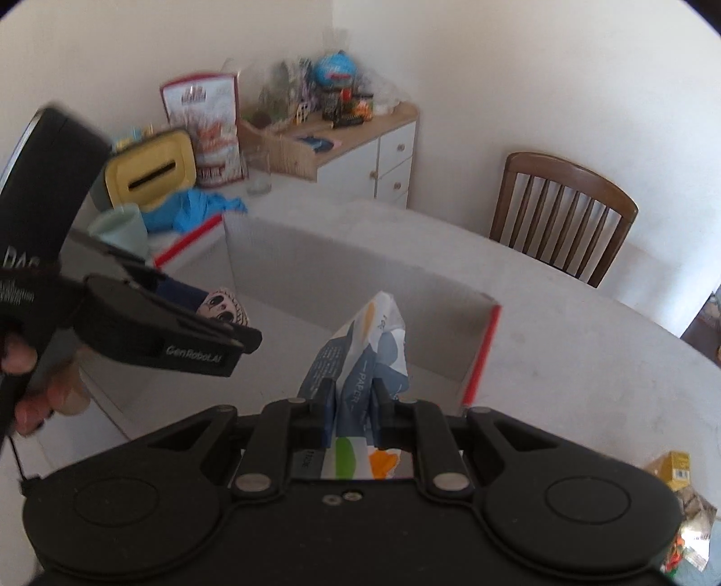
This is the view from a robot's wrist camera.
> How far away does the spot at column 515, row 102 sit from the point where this was shot in centimeters? Use a full sentence.
From the viewpoint of this photo, the spot at column 515, row 102 is 80.3 centimeters away.
> How far away does the spot at column 120, row 425 sit from the point where this was shot in centimeters? Use a full sentence.
Looking through the camera, the spot at column 120, row 425 is about 25.4 centimeters away.
> The spot at column 366, row 217 is how far from the camera in centimeters? Use a full sentence.
Measured from the camera, the spot at column 366, row 217 is 51.8 centimeters away.
> Tell me the distance from the camera to the spot at column 117, row 94. (Unit: centimeters) Use a full sentence.
From the lens, the spot at column 117, row 94 is about 45.5 centimeters away.
> Is the gap between the camera and the spot at column 217, row 336 smaller than 30 centimeters?
yes
> what is distance of the spot at column 418, row 482 to the camera
(Unit: centimeters) Use a full sentence.
The camera is separated from the spot at column 418, row 482 by 5.9 centimeters.
> How far is the spot at column 385, row 423 from me, looking through this camera in centimeters? Use a full sentence.
The distance from the camera to the spot at column 385, row 423 comes out to 9.4 centimeters.
